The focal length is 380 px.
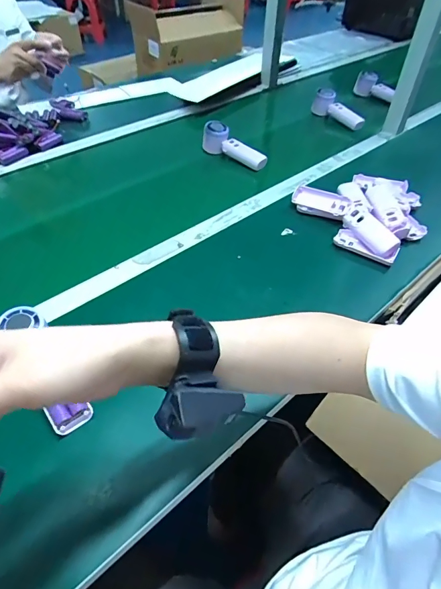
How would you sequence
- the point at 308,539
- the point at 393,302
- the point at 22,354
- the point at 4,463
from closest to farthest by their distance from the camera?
the point at 22,354 < the point at 4,463 < the point at 308,539 < the point at 393,302

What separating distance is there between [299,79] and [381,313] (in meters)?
0.953

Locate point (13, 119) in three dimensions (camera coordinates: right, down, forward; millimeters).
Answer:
(-479, -403, 875)

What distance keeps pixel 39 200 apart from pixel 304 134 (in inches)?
34.36

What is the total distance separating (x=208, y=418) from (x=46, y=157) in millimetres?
817

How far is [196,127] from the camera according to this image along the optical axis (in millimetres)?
950

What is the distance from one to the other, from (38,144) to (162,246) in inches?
18.63

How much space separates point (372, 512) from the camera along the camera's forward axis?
1.649 feet

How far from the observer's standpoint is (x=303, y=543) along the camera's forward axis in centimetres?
51.8

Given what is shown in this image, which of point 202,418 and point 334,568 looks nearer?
point 202,418

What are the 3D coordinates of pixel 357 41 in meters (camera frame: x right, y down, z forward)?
(0.509, -0.937, 1.405)

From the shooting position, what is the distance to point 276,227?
68.7 centimetres

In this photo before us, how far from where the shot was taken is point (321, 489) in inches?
21.80

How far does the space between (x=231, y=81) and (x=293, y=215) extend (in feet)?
2.396

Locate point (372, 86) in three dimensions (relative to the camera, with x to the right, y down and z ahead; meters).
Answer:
(0.442, -0.604, 1.102)

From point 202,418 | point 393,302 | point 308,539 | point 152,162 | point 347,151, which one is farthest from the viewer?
point 152,162

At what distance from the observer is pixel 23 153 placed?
0.845 metres

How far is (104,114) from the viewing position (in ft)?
3.284

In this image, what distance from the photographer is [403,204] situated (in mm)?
694

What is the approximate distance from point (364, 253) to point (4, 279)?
0.670m

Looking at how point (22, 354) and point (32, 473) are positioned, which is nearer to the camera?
point (22, 354)

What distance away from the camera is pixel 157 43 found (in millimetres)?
1368

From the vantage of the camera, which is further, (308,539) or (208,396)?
(308,539)
